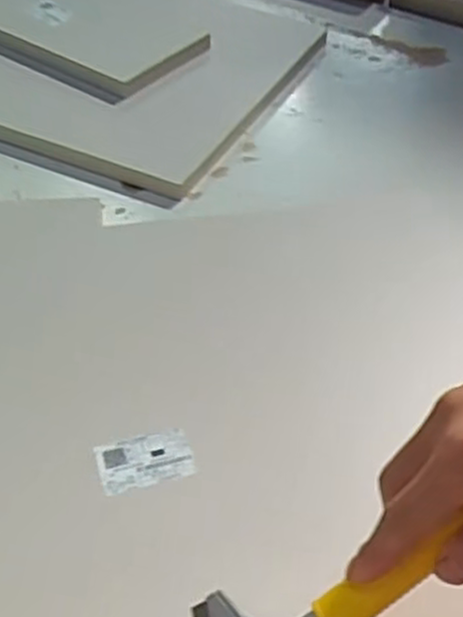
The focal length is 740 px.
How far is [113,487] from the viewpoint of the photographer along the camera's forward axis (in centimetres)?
45.2

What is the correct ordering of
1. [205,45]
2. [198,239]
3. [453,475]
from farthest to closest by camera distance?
[205,45] → [198,239] → [453,475]

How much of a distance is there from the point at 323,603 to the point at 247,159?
0.534 meters

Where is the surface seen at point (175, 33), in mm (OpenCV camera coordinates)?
(-67, -333, 963)

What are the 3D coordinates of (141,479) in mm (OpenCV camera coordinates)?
(-56, 107, 455)

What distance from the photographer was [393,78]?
0.911 meters

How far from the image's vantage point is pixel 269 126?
82.1cm

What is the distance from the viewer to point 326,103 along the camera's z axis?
0.848 meters

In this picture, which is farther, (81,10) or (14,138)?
(81,10)

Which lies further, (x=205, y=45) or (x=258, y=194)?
(x=205, y=45)

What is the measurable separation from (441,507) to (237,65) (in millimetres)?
752

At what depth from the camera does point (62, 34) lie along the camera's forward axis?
2.964ft

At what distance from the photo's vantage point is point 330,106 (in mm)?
848

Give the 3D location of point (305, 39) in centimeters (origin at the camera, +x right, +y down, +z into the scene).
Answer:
(9.8, -34.5, 101.1)

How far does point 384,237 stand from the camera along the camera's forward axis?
0.701 m

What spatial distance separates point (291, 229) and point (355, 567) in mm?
398

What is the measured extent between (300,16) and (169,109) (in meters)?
0.295

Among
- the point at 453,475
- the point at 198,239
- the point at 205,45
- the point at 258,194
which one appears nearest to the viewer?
the point at 453,475

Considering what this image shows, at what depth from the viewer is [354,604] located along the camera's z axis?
336 millimetres

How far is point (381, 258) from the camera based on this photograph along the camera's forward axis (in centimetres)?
69.9

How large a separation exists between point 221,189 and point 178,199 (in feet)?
0.152

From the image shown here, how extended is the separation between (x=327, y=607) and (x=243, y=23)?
2.735ft

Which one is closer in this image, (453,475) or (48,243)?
(453,475)
